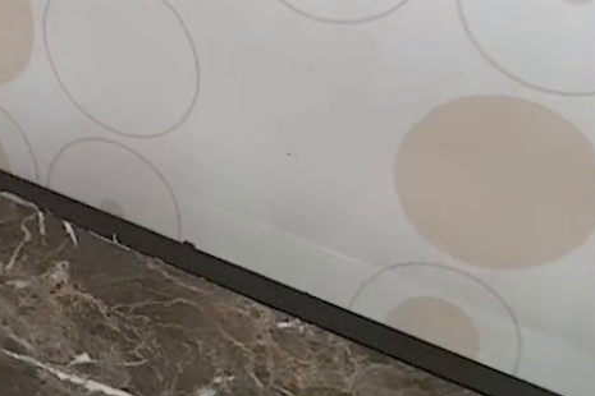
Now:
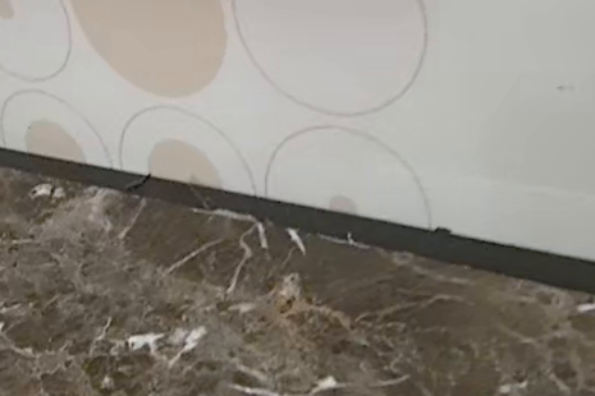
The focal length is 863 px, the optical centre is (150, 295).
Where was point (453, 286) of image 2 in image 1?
[190, 293]
